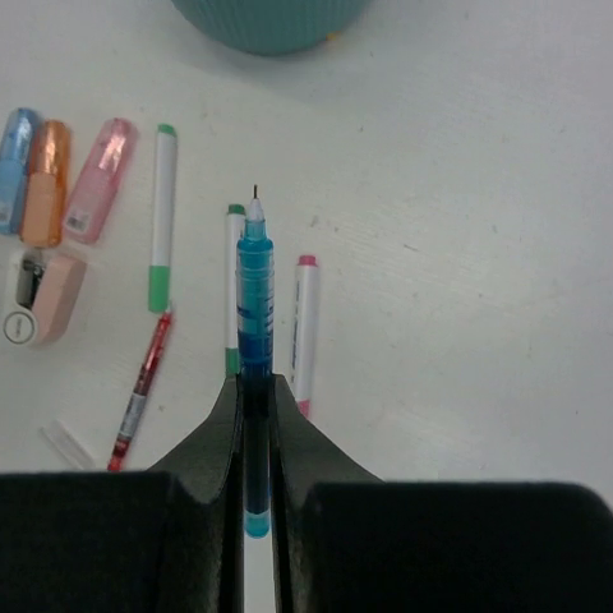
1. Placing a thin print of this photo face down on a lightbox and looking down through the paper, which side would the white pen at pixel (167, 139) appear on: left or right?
right
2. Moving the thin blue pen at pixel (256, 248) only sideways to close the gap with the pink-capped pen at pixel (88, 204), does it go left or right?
left
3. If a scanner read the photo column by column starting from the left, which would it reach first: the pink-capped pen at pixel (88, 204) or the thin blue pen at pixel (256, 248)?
the pink-capped pen
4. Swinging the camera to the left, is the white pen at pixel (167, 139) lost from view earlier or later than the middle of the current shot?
later
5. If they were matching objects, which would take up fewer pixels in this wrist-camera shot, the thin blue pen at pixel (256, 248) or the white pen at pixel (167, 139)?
the white pen
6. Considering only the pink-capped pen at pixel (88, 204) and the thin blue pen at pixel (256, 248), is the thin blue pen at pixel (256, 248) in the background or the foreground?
the foreground
